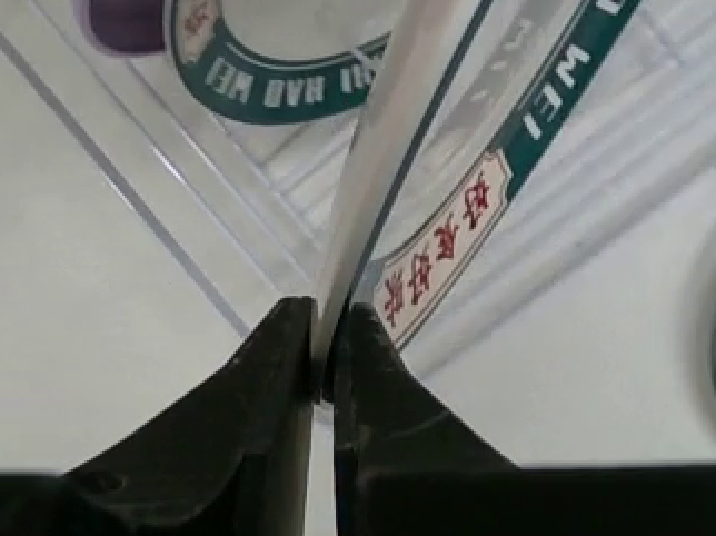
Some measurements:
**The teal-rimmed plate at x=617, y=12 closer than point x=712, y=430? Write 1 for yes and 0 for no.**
1

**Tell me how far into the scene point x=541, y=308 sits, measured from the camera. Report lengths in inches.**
Around 16.2 inches.

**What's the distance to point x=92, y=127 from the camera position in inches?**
I'd say 16.6 inches.

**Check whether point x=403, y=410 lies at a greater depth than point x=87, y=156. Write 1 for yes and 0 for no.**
0

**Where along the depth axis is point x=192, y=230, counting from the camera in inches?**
About 16.9 inches from the camera.

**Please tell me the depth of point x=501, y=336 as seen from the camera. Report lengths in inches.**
Roughly 16.5 inches from the viewpoint.

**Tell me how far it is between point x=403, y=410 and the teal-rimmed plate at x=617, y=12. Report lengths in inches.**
Roughly 6.2 inches.

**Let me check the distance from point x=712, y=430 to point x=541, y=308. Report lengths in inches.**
Straight line: 3.9 inches.

